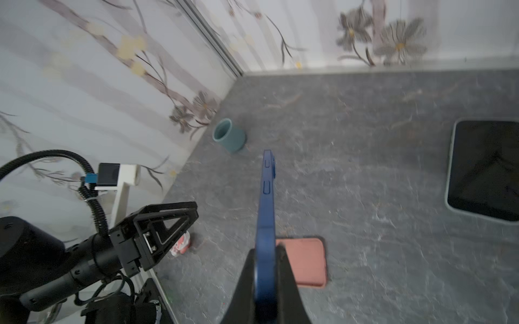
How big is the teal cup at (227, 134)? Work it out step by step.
True span ≈ 10.5 cm
Endpoints: (216, 125), (242, 147)
Span in the image = sqrt((242 - 216)^2 + (147 - 125)^2) = 34 px
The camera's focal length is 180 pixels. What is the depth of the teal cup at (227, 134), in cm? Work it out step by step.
Depth = focal length * true span / span in the image = 180 * 10.5 / 34 = 55.6 cm
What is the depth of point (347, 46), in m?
0.482
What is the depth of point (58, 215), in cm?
53.0
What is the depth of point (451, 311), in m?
0.234
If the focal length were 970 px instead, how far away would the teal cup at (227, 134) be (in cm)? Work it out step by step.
Depth = focal length * true span / span in the image = 970 * 10.5 / 34 = 299.6 cm
